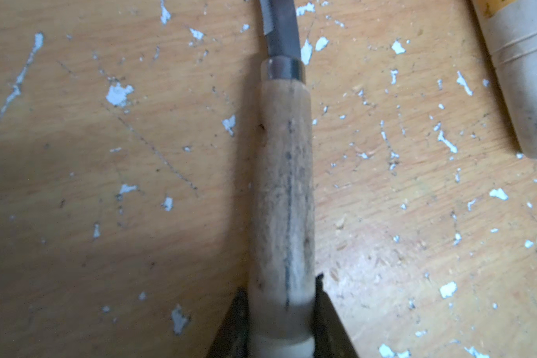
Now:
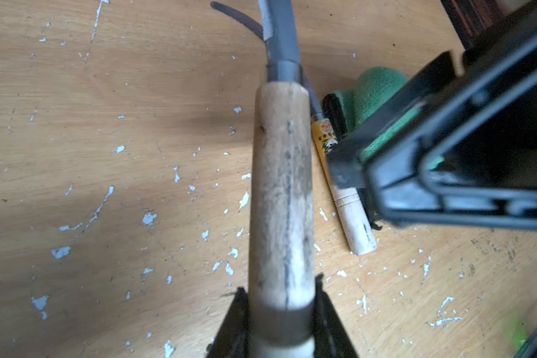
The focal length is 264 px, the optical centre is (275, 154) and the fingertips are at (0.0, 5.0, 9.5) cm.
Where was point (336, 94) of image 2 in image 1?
out of view
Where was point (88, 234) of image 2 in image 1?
[7, 123]
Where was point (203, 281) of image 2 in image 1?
[232, 207]
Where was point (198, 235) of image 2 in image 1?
[217, 124]
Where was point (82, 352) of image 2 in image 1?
[29, 322]
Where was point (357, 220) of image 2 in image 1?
out of view
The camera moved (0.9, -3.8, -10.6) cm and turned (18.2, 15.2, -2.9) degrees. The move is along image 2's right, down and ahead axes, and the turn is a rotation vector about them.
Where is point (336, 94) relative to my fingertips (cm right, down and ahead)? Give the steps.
Same point in image 1: out of view, so can't triangulate
Estimated depth ≈ 29.5 cm
Right of the camera ≈ 6.8 cm
Down from the camera ≈ -6.3 cm
From the fingertips = (right, down, depth) - fingertips = (6.8, -6.3, 29.5) - (0.0, 5.0, 9.5) = (6.8, -11.3, 20.0) cm
Would the fingertips close on that exact spot? no
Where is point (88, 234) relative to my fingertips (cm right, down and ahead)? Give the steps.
Same point in image 1: (7, 123)
Lens distortion: small
With the camera's turn undone = (7, 123) rotated by (-18.2, -15.2, 2.9) degrees = (-195, 191)
Parallax in x = -195 - 88 = -283 px
Pixels from centre = -195 - 275 = -470 px
Depth = (focal length * move right - pixels from centre * move ahead) / parallax = (264 * 0.9 - (-470) * (-10.6)) / (-283) = (237.6 - 4982) / (-283) = -4744.4 / (-283) = 16.8 cm
Right of the camera ≈ -12.0 cm
Down from the camera ≈ 4.7 cm
From the fingertips = (right, down, depth) - fingertips = (-12.0, 4.7, 16.8) - (0.0, 5.0, 9.5) = (-12.0, -0.3, 7.3) cm
Would the fingertips close on that exact spot? no
